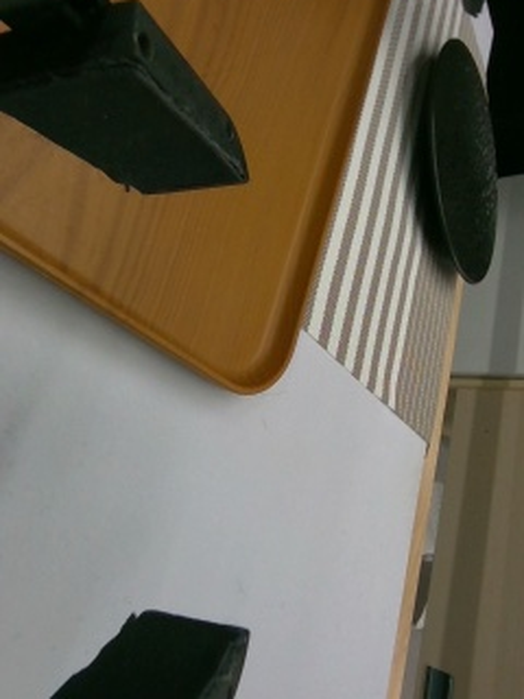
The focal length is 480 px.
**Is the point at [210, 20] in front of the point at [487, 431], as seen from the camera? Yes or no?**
Yes.

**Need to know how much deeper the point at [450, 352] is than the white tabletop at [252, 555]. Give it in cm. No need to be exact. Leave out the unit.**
29

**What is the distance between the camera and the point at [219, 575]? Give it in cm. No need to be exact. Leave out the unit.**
20

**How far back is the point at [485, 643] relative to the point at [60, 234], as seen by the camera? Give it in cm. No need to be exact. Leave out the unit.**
100

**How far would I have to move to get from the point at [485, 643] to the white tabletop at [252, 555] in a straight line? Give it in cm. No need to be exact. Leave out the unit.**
125

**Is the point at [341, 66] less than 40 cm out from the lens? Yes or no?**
Yes.

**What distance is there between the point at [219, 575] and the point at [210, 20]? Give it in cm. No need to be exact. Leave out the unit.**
23

